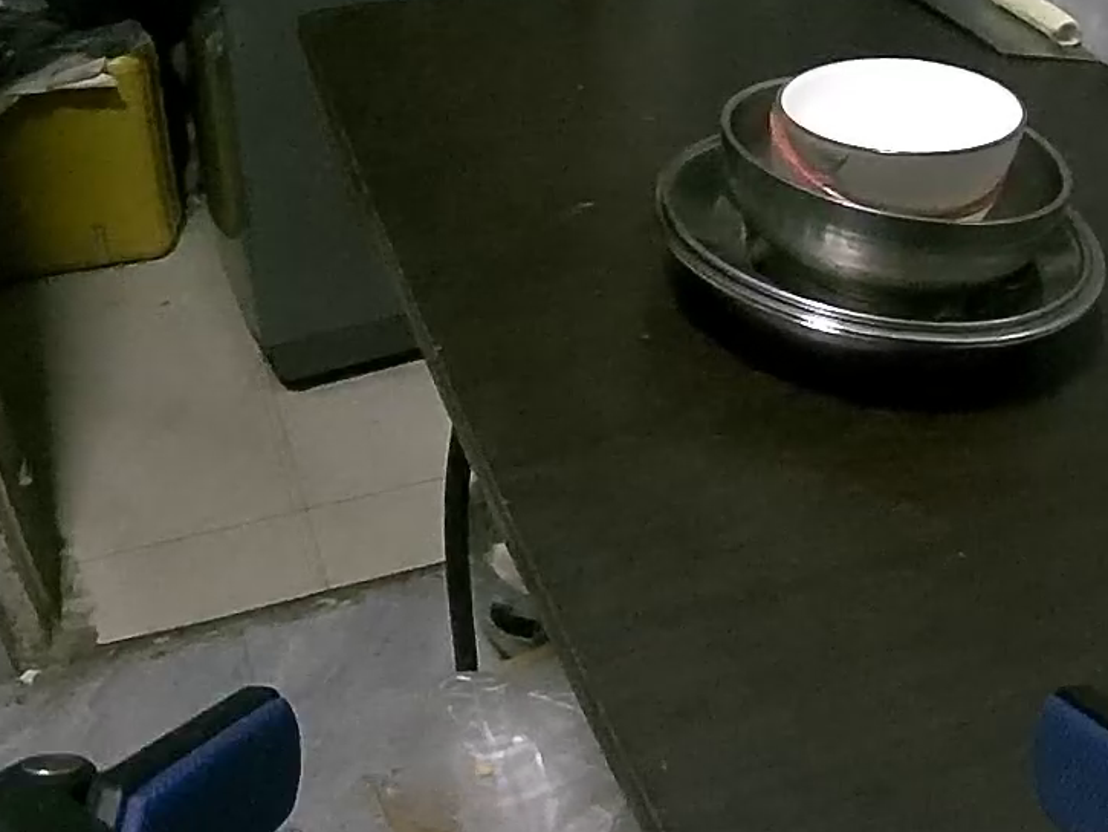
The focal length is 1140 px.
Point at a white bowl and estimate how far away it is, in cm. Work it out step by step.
Pixel: (922, 138)
Endpoints: (776, 109), (1013, 157)
Size in the image = sqrt((1013 - 776)^2 + (157 - 109)^2) = 242 px
Physical size: about 8.5 cm
Distance from the camera = focal length * physical size / size in the image = 1140 * 8.5 / 242 = 40.0 cm
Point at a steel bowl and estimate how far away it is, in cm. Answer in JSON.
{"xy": [827, 234], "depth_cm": 37.8}
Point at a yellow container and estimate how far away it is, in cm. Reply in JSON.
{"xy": [63, 179], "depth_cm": 155.2}
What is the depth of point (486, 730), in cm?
65.6
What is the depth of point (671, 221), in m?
0.396
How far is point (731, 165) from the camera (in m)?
0.399
